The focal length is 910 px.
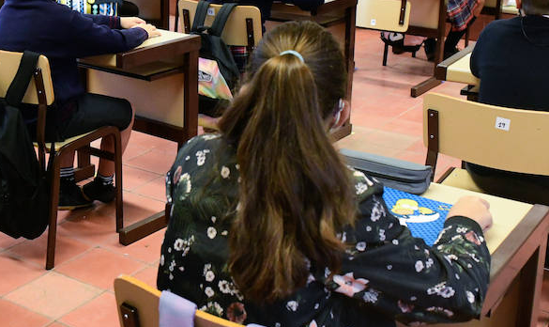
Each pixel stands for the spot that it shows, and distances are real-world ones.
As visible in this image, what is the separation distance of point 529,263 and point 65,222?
2.12 m

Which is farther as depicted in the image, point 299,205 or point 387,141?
point 387,141

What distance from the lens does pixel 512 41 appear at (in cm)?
286

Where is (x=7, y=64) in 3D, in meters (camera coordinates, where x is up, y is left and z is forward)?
(0.33, 0.90, 3.00)

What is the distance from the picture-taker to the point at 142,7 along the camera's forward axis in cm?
633

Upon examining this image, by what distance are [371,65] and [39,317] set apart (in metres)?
3.92

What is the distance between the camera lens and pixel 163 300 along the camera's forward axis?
4.49 ft

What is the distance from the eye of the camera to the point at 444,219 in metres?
1.82

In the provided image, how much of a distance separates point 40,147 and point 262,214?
193cm

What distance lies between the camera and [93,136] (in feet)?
10.8

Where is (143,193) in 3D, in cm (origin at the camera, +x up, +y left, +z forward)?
(-13, 57, 393)

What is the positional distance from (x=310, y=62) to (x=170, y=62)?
2.22 metres

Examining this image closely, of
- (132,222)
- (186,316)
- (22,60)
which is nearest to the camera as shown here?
(186,316)

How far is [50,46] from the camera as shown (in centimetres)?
315

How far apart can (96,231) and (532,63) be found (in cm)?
171

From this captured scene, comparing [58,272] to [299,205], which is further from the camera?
[58,272]

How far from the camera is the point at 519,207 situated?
200cm

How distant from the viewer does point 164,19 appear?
241 inches

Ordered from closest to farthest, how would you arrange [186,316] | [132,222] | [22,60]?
[186,316] → [22,60] → [132,222]

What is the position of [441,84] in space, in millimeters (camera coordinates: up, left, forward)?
(502, -1032, 5919)

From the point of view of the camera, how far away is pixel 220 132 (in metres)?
1.47

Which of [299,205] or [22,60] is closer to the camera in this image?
[299,205]

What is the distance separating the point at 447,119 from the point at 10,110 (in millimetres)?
1418
